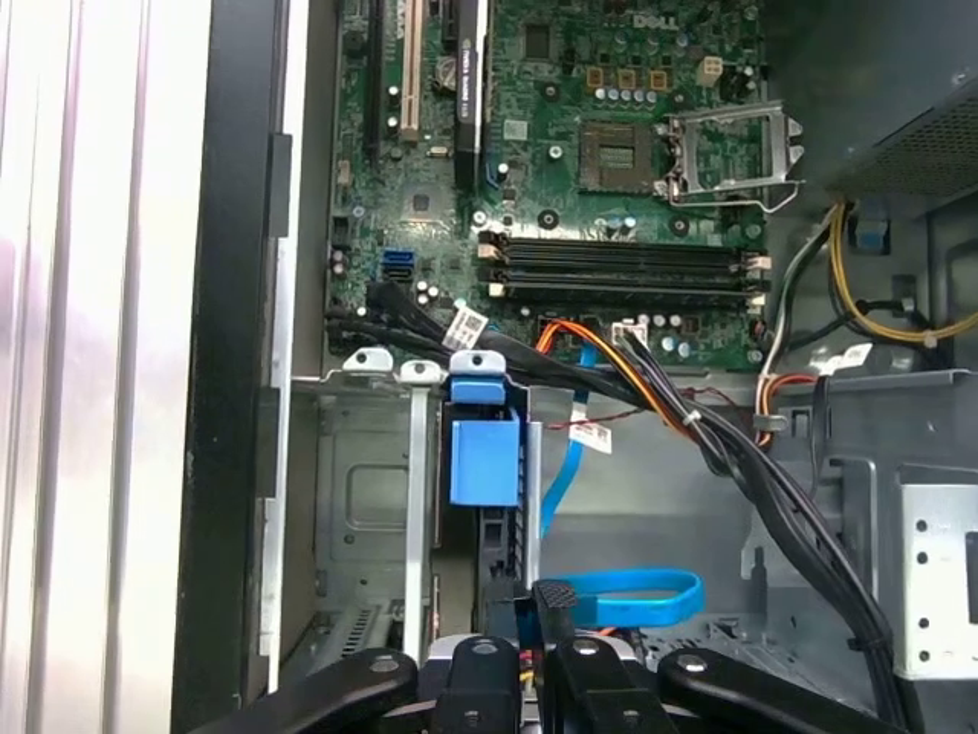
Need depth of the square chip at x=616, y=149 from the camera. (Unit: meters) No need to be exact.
~0.34 meters
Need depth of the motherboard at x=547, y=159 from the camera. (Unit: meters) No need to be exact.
~0.34 meters
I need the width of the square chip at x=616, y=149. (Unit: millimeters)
~41 millimeters
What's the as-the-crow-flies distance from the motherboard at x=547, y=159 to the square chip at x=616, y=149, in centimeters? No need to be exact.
~4 centimeters
